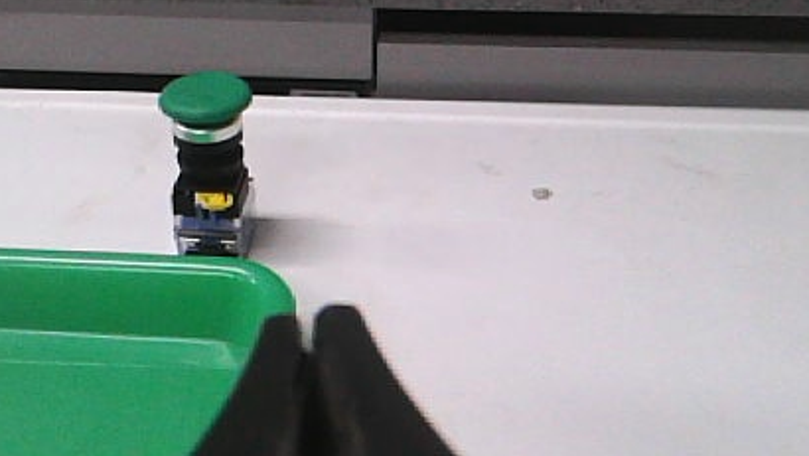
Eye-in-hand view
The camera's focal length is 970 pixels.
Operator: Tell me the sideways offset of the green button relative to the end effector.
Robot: Left by 44 millimeters
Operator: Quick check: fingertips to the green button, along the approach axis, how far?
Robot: Approximately 270 millimeters
